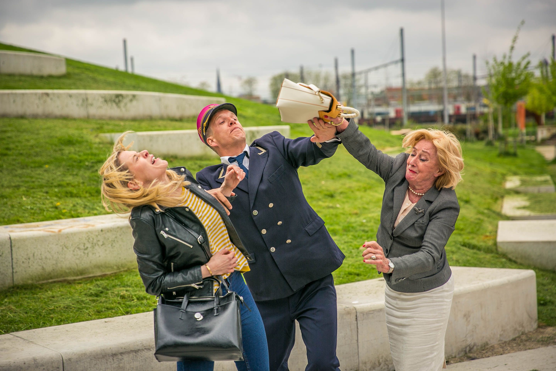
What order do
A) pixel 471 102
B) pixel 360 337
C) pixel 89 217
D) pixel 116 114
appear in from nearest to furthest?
pixel 360 337 < pixel 89 217 < pixel 116 114 < pixel 471 102

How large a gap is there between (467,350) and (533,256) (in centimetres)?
263

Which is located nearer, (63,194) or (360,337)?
(360,337)

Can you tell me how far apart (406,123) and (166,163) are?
90.5 ft

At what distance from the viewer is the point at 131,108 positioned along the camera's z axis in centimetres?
931

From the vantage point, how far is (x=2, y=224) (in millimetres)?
4926

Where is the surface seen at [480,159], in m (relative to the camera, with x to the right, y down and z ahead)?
(8.20, -1.05, 18.42)

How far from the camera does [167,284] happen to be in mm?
2104

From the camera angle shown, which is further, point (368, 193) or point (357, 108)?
point (357, 108)

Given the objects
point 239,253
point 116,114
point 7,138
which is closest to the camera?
point 239,253

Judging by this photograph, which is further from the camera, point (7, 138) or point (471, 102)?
point (471, 102)

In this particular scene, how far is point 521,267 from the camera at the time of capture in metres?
5.96

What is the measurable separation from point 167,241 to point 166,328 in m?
0.39

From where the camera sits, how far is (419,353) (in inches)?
105

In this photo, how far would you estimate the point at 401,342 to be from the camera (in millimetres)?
2711

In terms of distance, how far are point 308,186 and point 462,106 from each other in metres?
50.5

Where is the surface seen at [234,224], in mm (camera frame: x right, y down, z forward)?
(-264, 235, 2787)

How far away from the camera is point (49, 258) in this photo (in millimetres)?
4312

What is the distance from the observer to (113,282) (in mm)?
4457

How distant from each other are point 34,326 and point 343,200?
17.0ft

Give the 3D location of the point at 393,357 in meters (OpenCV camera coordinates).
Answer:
(0.71, 1.05, 2.80)

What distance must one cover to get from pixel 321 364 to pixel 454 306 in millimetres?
1870

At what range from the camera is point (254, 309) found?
2412 millimetres
